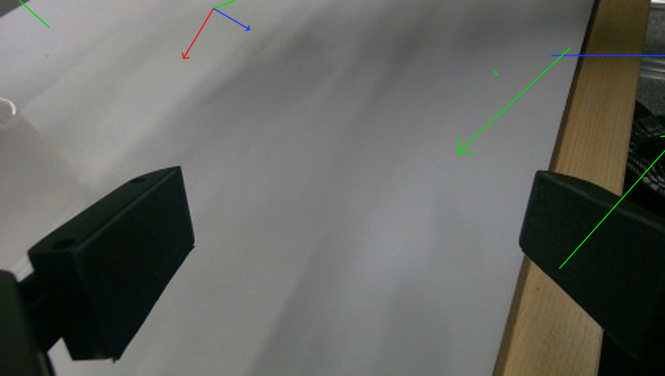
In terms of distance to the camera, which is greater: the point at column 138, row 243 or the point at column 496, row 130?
the point at column 496, row 130

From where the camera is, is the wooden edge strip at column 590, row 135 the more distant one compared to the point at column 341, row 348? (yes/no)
yes

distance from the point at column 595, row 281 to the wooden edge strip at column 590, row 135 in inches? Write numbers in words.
five inches

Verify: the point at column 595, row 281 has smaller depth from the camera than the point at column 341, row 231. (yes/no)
yes

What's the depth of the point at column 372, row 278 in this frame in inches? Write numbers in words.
five inches

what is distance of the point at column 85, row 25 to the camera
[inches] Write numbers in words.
twelve inches

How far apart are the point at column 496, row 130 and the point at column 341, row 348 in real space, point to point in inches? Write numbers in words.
five inches

